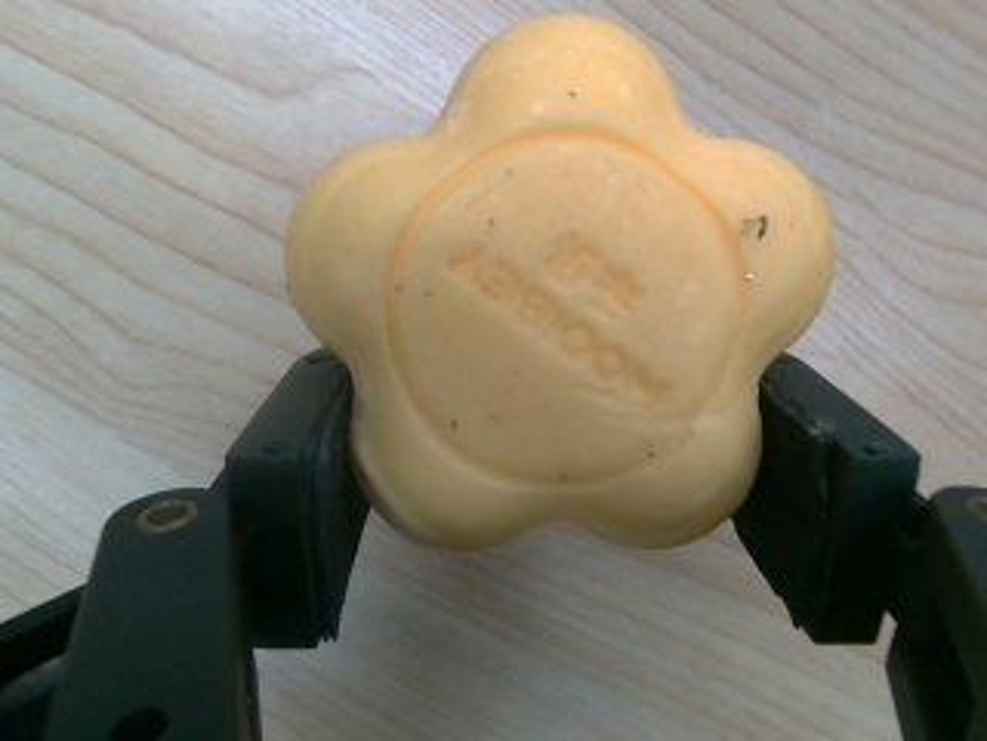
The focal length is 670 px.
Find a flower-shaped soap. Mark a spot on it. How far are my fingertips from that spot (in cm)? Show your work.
Where the fingertips would meet: pixel (557, 409), depth ~ 11.2 cm
Flower-shaped soap: pixel (562, 254), depth ~ 6.8 cm
Forward = object depth - fingertip depth = 6.8 - 11.2 = -4.4 cm
Right of the fingertips ~ -0.3 cm
Down from the fingertips ~ -1.8 cm
Distance = sqrt(forward**2 + right**2 + down**2) = sqrt((-4.4)**2 + (-0.3)**2 + (-1.8)**2) = 4.8 cm
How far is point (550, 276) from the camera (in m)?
0.07
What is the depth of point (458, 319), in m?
0.07
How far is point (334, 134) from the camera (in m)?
0.13
